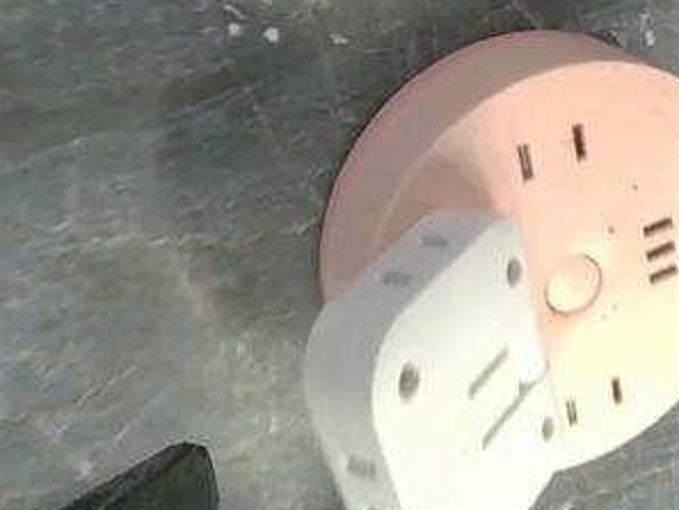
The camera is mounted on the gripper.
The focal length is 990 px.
Checking: how far is point <289, 220> from point <259, 300> (mm)? Leave out the unit. 20
What distance separates point <568, 197> from the camera (mm)? Leave out the unit. 206
Measure point <181, 236> to point <568, 197>, straight line. Give it in mm. Leave out the unit. 82
